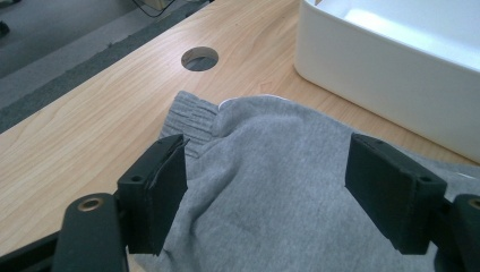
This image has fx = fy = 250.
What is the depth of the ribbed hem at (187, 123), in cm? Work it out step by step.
True size ~ 4.0 cm
Edge pixels: (168, 115), (211, 134)
Size in the image = sqrt((211 - 168)**2 + (134 - 115)**2) = 47 px
Depth = focal length * true size / size in the image = 250 * 4.0 / 47 = 21.3 cm
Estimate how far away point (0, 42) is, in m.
1.31
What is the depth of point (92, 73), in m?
1.18
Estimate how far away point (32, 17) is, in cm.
144.2
